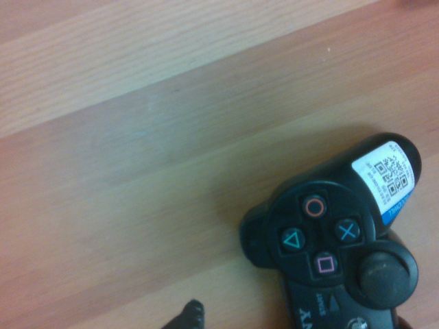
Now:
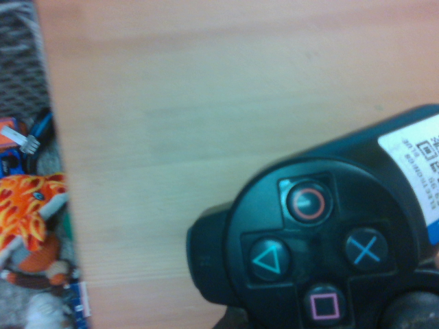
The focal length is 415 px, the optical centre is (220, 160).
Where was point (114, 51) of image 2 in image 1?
out of view
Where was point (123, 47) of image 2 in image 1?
out of view
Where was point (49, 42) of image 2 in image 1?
out of view
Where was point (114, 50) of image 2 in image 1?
out of view
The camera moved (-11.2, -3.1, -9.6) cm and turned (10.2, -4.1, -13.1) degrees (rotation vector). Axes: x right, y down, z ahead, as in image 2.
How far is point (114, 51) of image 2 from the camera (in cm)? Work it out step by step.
In image 1: out of view, so can't triangulate
Depth ≈ 26.2 cm
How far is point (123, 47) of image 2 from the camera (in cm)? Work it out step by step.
In image 1: out of view, so can't triangulate
Depth ≈ 26.2 cm
